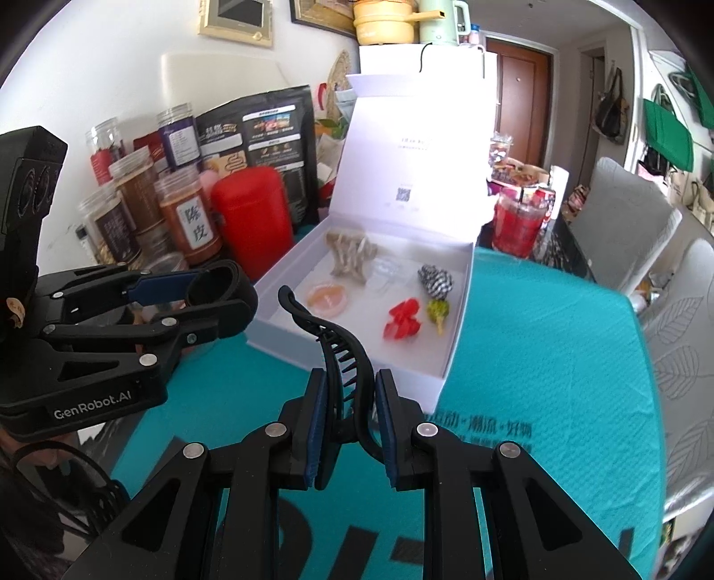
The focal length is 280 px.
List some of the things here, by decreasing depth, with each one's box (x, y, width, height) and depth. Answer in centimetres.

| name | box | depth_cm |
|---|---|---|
| black foil pouch | [196, 86, 122, 142] | 36.8 |
| white cardboard box | [246, 75, 249, 338] | 34.9 |
| red glass cup | [492, 188, 56, 70] | 34.9 |
| red canister | [211, 166, 83, 114] | 30.8 |
| red hair clip | [383, 298, 38, 42] | 28.0 |
| spice jar | [157, 104, 46, 67] | 27.0 |
| spice jar | [156, 166, 66, 99] | 25.0 |
| spice jar | [109, 146, 54, 88] | 21.9 |

